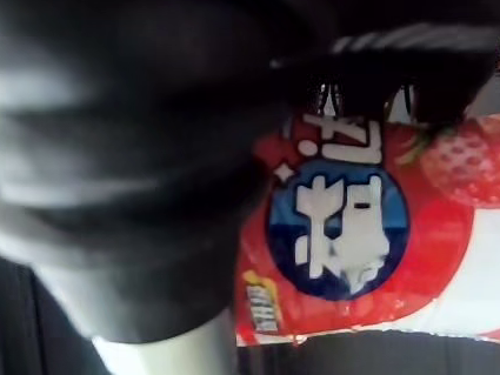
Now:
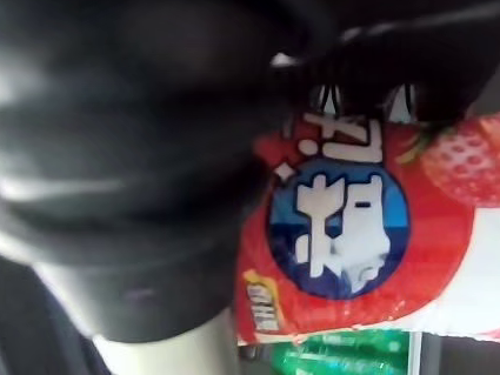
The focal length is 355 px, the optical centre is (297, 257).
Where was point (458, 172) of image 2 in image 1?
moved
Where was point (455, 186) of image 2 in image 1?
moved
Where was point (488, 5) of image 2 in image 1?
on the gripper
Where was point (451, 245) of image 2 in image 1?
moved
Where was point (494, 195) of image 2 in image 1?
moved
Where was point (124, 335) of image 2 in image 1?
on the gripper
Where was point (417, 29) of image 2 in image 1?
on the gripper
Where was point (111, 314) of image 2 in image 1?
on the gripper
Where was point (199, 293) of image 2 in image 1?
on the gripper
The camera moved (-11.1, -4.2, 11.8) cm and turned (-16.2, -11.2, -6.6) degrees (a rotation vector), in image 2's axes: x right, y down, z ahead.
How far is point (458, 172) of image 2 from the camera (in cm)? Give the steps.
In image 1: it moved, so can't triangulate
Estimated depth ≈ 8.3 cm
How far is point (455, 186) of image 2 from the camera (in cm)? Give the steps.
In image 1: it moved, so can't triangulate
Estimated depth ≈ 8.3 cm
